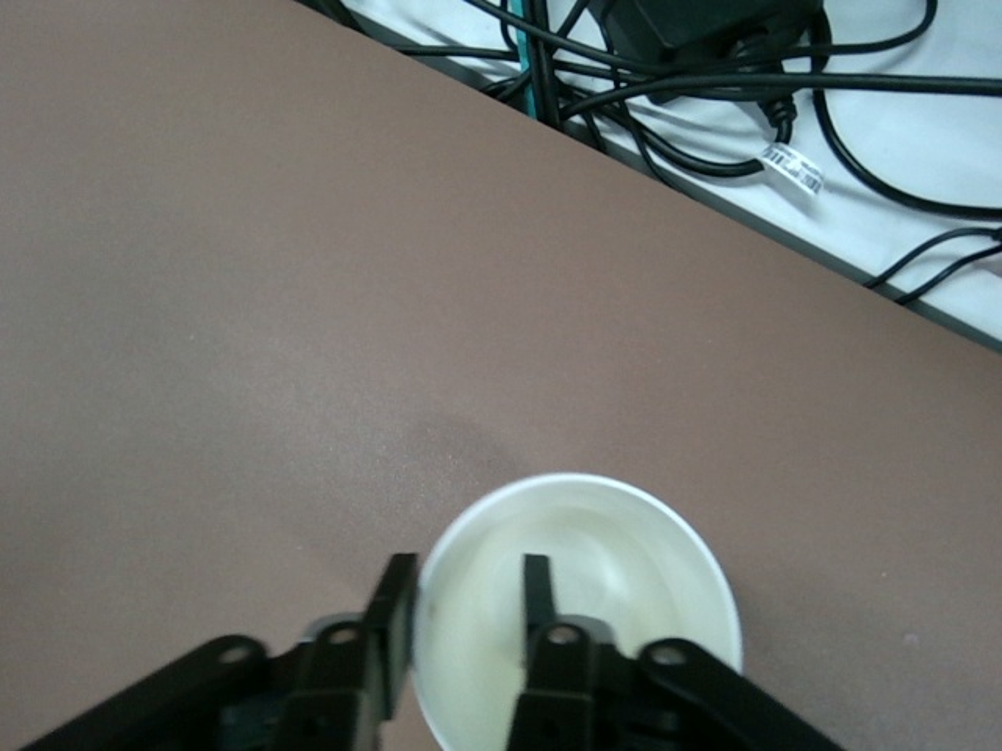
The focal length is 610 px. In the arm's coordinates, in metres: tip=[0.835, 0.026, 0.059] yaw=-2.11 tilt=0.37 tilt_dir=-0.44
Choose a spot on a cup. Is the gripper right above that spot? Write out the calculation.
Cup: pixel (631, 567)
Going straight down, the gripper lands at: (467, 611)
Gap right in the image ≈ 0.047 m
Gap up in the image ≈ 0.011 m
Image right, in the arm's axes = (cos(yaw), sin(yaw)) = (cos(-2.11), sin(-2.11)) = (-0.513, -0.858)
Image up, in the arm's axes = (-sin(yaw), cos(yaw)) = (0.858, -0.513)
Move = gap right · image right + gap up · image up = 0.047 · (-0.513, -0.858) + 0.011 · (0.858, -0.513) = (-0.015, -0.046) m
New position = tip + move = (0.835, 0.026) + (-0.015, -0.046) = (0.820, -0.020) m
Length of the move = √((-0.015)² + (-0.046)²) = 0.048 m
Lined up (within 0.02 m)? 0.048 ≥ 0.02, so no
